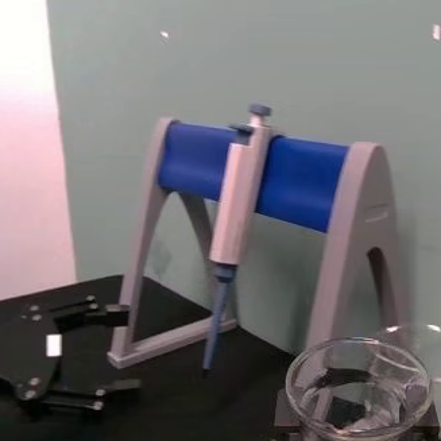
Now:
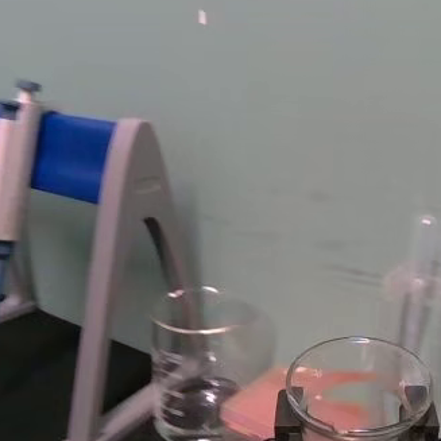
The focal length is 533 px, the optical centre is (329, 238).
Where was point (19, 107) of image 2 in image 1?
[252, 131]
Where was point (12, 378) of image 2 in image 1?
[222, 399]
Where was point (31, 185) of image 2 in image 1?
[256, 209]
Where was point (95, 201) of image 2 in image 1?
[322, 228]
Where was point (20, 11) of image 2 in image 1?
[247, 40]
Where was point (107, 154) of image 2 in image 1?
[339, 179]
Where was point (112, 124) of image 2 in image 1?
[344, 148]
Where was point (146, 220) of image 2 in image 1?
[370, 250]
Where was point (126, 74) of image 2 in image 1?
[347, 96]
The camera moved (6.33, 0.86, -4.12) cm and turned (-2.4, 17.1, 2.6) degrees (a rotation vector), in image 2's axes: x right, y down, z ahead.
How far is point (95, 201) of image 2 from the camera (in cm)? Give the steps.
Match in image 1: (322, 228)
Lens distortion: small
Corrected for the turn = (322, 228) rotated by (2.4, -17.1, -2.6) degrees = (156, 209)
Disparity in x = 156 − 95 = 61 px
Pixels from centre = 156 − 329 = -173 px
Depth = (focal length × move right − pixels from centre × move ahead) / disparity = (533 × 6.33 − (-173) × (-4.12)) / 61 = (3373.89 − 712.76) / 61 = 2661.13 / 61 = 43.6 cm
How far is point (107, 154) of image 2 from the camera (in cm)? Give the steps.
Match in image 1: (339, 179)
Lens distortion: small
Corrected for the turn = (339, 179) rotated by (2.4, -17.1, -2.6) degrees = (172, 157)
Disparity in x = 172 − 107 = 65 px
Pixels from centre = 172 − 329 = -157 px
Depth = (focal length × move right − pixels from centre × move ahead) / disparity = (533 × 6.33 − (-157) × (-4.12)) / 65 = (3373.89 − 646.84) / 65 = 2727.05 / 65 = 42.0 cm
